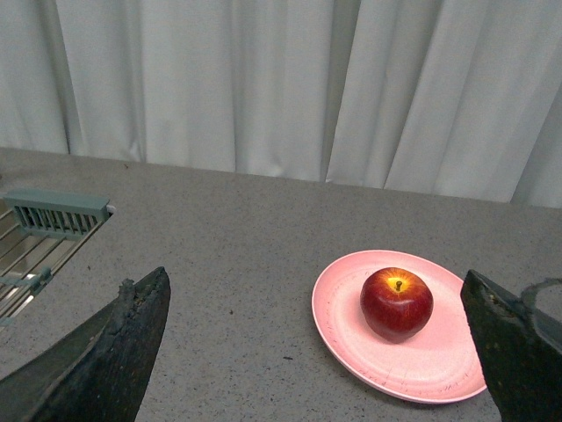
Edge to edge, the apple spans 0.079 metres.
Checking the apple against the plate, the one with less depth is the apple.
